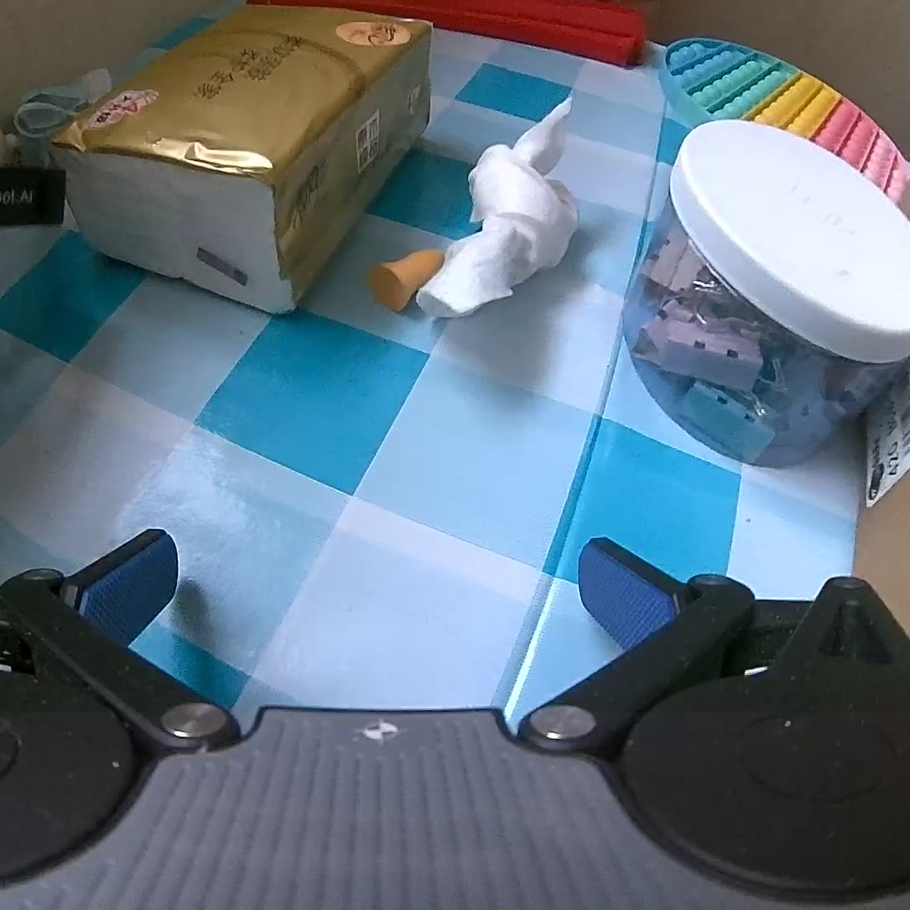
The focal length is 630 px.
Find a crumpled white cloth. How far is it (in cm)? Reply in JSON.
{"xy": [506, 227], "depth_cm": 20.1}
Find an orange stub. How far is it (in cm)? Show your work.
Pixel: (402, 277)
Opposite edges: (377, 301), (422, 250)
Size in pixels = √((422 - 377)² + (301 - 250)²) = 68 px
Real size ≈ 2.5 cm
Distance from the camera = focal length · real size / size in pixels = 630 · 2.5 / 68 = 23.2 cm
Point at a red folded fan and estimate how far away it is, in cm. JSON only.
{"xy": [460, 13], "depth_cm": 36.8}
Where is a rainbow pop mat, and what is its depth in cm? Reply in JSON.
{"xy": [787, 97], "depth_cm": 34.1}
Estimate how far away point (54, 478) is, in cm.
17.9
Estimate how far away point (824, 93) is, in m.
0.357
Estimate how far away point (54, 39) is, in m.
0.300
